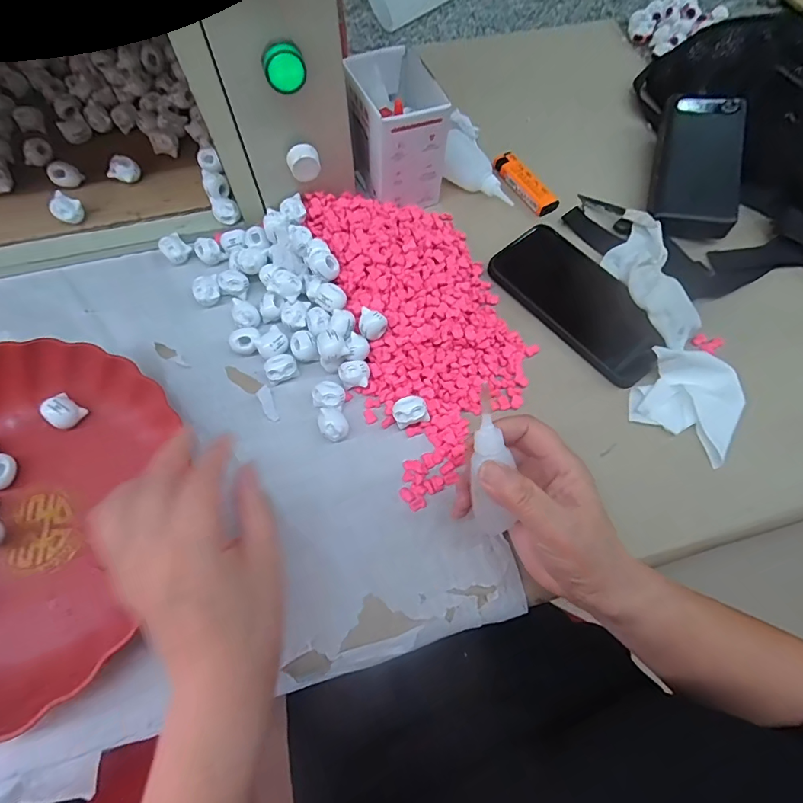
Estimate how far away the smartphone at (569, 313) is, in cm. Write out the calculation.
Edge pixels: (508, 244), (653, 369)
Actual size across the line of sight: about 16.7 cm
Size in the image = sqrt((653 - 508)^2 + (369 - 244)^2) = 191 px
Focal length: about 450 px
Distance = focal length * actual size / size in the image = 450 * 16.7 / 191 = 39.3 cm
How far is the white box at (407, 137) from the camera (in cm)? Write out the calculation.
Edge pixels: (393, 46), (410, 204)
Actual size across the line of sight: about 14.6 cm
Size in the image = sqrt((410 - 393)^2 + (204 - 46)^2) = 159 px
Distance = focal length * actual size / size in the image = 450 * 14.6 / 159 = 41.3 cm
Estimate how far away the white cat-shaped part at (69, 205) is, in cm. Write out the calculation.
Edge pixels: (48, 201), (85, 218)
Actual size across the line of sight: about 3.6 cm
Size in the image = sqrt((85 - 48)^2 + (218 - 201)^2) = 41 px
Distance = focal length * actual size / size in the image = 450 * 3.6 / 41 = 39.5 cm
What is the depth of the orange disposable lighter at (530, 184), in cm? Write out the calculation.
Edge pixels: (497, 156), (552, 212)
Actual size across the line of sight: about 7.9 cm
Size in the image = sqrt((552 - 497)^2 + (212 - 156)^2) = 78 px
Distance = focal length * actual size / size in the image = 450 * 7.9 / 78 = 45.6 cm
